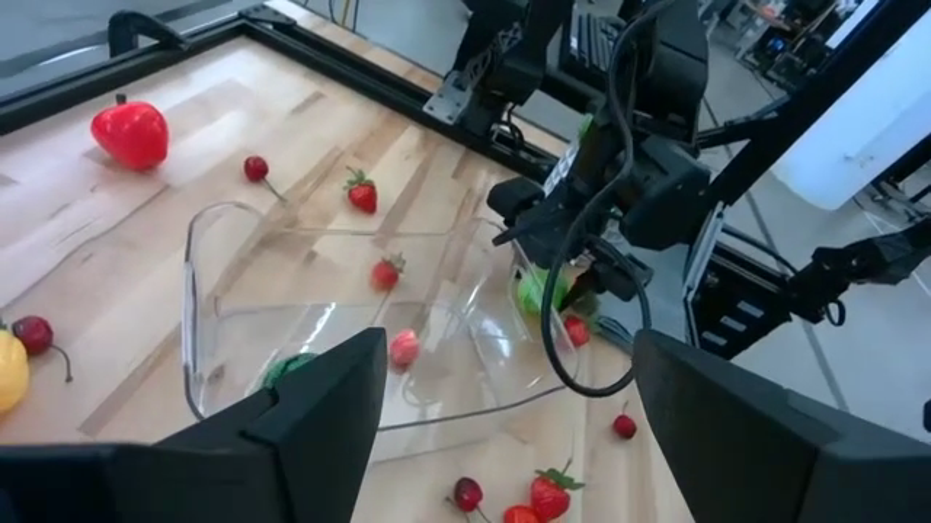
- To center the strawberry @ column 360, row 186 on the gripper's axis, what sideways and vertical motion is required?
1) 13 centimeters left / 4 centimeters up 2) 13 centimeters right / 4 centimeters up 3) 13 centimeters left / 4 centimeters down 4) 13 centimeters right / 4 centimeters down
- 3) 13 centimeters left / 4 centimeters down
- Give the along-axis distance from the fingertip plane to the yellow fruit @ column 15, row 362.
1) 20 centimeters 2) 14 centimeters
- 2) 14 centimeters
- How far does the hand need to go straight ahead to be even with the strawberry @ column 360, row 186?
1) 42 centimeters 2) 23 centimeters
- 1) 42 centimeters
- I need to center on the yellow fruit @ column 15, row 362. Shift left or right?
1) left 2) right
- 1) left
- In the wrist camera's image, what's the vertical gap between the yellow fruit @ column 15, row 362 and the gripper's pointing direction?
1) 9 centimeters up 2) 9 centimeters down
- 2) 9 centimeters down
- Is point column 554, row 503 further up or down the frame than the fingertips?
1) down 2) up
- 1) down
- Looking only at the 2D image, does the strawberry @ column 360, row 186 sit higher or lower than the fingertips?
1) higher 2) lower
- 1) higher
